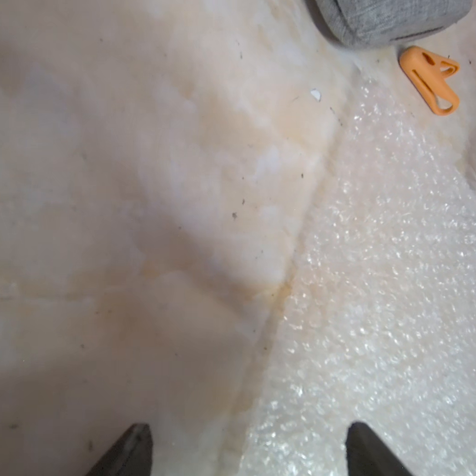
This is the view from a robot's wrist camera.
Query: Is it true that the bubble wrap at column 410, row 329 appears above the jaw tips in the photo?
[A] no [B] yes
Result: [B]
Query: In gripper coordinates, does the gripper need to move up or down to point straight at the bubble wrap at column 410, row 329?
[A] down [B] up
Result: [A]
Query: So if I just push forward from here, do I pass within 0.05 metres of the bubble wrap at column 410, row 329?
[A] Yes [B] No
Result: [B]
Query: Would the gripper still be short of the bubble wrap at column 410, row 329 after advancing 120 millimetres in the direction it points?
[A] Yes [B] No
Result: [B]
